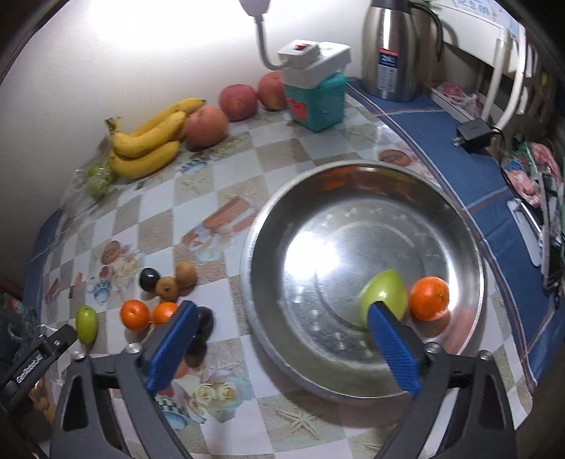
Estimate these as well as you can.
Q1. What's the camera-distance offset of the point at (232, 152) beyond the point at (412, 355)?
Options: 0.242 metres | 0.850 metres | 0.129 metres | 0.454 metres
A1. 0.242 metres

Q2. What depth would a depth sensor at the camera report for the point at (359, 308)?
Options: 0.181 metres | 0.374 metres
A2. 0.181 metres

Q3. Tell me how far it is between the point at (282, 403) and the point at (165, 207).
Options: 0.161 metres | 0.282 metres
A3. 0.282 metres

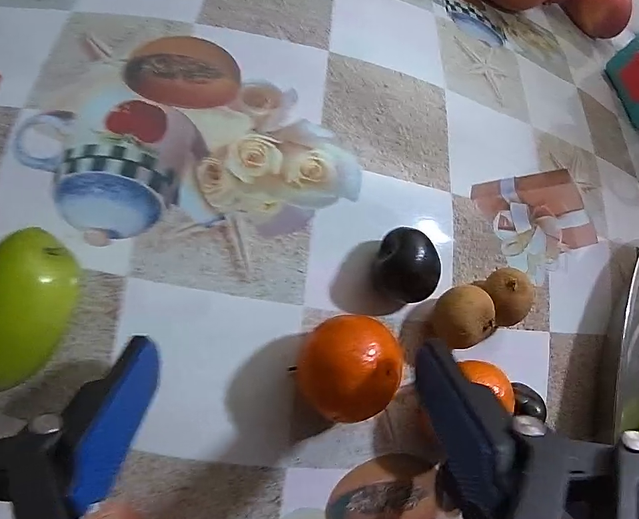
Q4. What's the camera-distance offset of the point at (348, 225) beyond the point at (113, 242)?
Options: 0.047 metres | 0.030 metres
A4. 0.030 metres

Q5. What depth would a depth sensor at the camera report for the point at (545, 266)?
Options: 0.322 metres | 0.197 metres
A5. 0.197 metres

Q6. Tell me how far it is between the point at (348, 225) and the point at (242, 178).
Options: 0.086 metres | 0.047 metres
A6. 0.047 metres

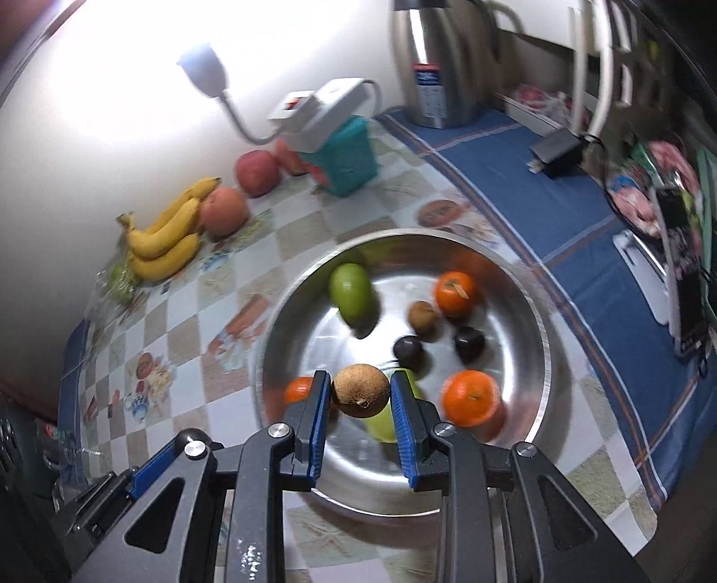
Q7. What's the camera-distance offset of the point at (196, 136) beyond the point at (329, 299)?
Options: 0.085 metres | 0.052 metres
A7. 0.085 metres

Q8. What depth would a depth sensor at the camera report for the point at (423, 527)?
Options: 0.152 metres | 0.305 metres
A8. 0.152 metres

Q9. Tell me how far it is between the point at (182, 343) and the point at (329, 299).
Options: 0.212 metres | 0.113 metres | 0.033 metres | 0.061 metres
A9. 0.212 metres

